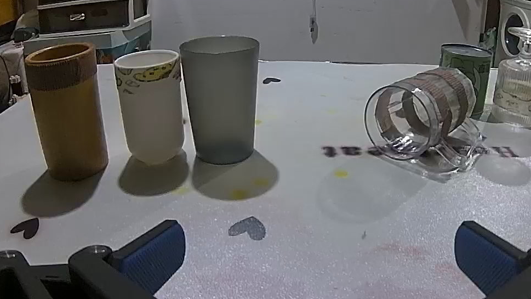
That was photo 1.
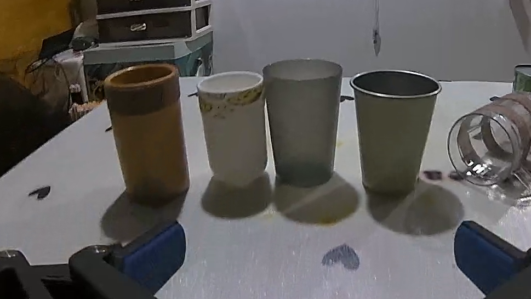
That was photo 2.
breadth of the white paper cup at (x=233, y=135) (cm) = 5.7
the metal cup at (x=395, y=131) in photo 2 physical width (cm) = 6.3
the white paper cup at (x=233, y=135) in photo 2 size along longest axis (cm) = 11.0
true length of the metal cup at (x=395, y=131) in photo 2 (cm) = 11.9
